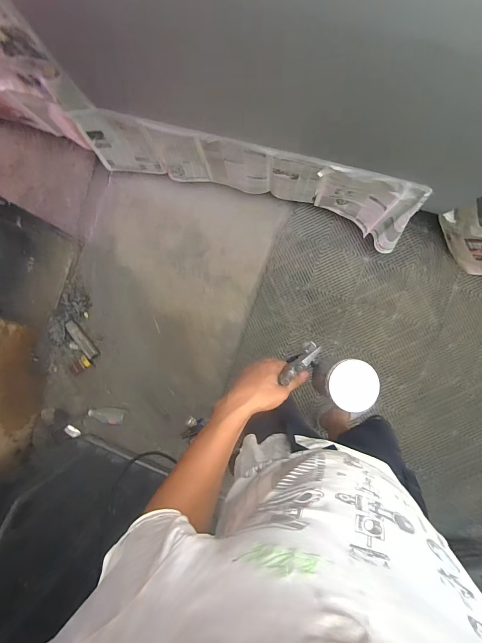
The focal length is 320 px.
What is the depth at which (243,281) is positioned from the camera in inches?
58.17

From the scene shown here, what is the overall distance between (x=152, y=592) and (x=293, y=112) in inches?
50.58

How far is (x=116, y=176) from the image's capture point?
1.502 metres

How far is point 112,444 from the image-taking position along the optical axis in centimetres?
143.8

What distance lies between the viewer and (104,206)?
152.6 centimetres

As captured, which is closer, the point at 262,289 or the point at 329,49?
the point at 329,49

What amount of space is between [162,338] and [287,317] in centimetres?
59.1

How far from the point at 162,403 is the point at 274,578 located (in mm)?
1312

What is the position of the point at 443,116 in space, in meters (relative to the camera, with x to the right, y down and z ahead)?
(0.590, -0.598, 0.938)

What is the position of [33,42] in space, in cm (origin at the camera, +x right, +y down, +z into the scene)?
(-52.3, -70.3, 80.9)

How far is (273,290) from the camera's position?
1456 mm

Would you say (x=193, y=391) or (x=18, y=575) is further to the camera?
(x=193, y=391)

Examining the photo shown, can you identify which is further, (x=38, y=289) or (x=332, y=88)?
(x=38, y=289)

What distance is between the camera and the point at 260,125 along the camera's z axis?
1.144m

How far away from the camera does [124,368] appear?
4.919ft

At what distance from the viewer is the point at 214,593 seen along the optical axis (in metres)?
0.231

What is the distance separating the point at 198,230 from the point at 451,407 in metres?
1.380

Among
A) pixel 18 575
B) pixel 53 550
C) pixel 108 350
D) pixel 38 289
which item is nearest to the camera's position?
pixel 18 575

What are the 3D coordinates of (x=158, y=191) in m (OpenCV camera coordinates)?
(-0.385, -0.602, 1.491)

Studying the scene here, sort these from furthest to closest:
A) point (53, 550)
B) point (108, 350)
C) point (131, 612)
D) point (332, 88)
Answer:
1. point (108, 350)
2. point (332, 88)
3. point (53, 550)
4. point (131, 612)

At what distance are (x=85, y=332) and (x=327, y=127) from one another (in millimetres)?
1327

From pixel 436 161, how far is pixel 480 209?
222 mm

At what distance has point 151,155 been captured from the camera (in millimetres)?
1263
